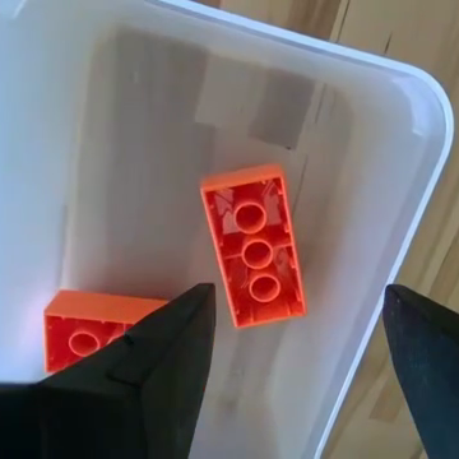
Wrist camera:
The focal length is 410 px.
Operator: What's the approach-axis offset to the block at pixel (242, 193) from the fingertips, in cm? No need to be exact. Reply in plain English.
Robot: In the pointing direction, the distance still to close between the jaws and the block at pixel (242, 193) is 6cm.
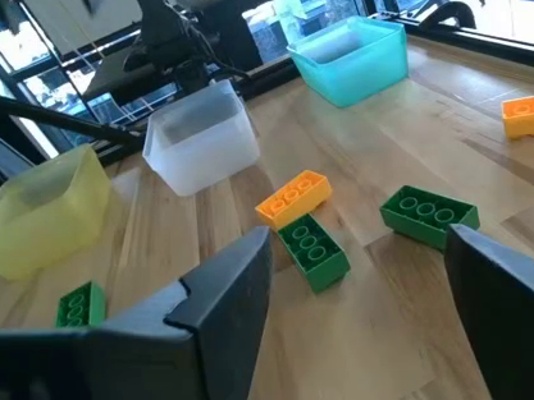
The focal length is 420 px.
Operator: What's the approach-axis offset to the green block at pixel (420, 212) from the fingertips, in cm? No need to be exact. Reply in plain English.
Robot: In the pointing direction, the distance still to close between the jaws and the green block at pixel (420, 212) is 18cm.
